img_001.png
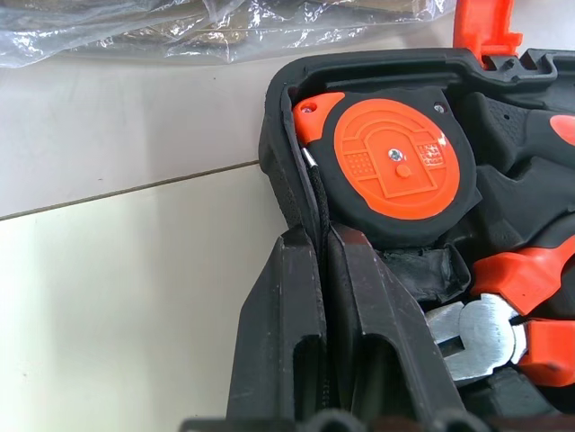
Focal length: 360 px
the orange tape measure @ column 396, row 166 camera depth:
105 mm
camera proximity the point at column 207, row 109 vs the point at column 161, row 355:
the point at column 161, row 355
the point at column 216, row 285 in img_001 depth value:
113 mm
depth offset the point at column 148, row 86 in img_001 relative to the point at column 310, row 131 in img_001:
33 mm
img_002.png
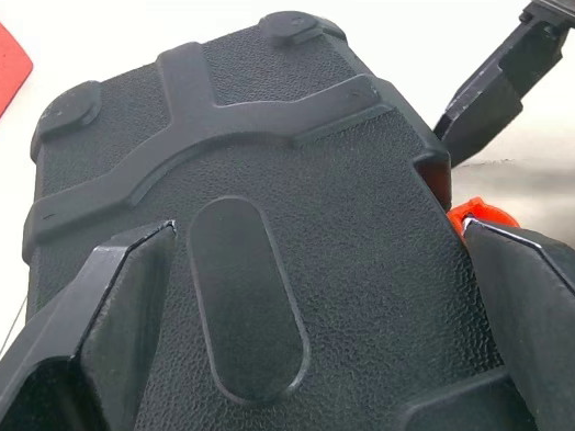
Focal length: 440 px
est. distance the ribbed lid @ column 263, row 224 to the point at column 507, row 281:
65 mm
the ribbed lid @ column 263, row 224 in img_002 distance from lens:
123 mm
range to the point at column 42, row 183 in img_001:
116 mm
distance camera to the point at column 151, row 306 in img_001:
108 mm
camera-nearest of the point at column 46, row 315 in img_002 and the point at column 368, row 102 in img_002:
the point at column 46, row 315 in img_002
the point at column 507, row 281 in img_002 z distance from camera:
82 mm
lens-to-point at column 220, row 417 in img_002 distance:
98 mm
